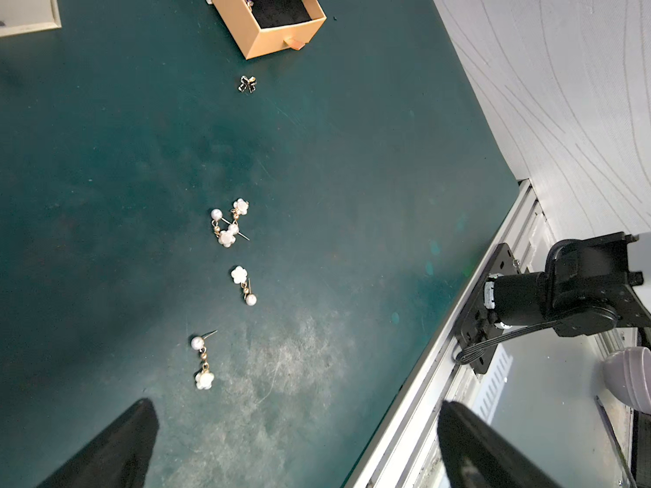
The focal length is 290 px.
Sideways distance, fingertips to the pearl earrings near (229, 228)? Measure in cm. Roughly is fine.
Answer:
About 5 centimeters to the left.
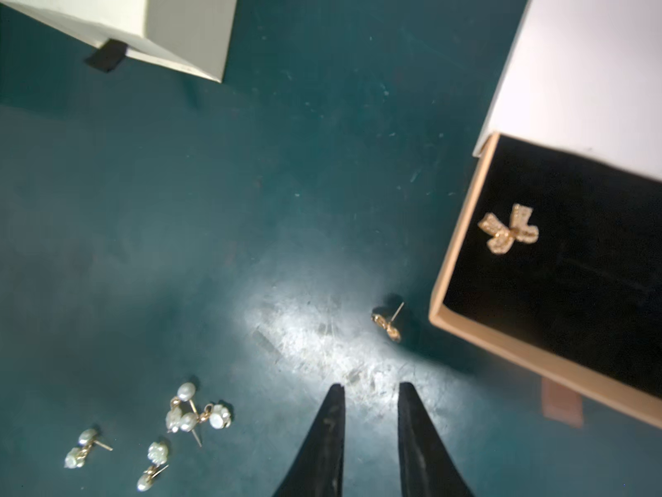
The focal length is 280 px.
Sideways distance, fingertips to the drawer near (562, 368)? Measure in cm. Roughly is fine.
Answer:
About 5 centimeters to the right.
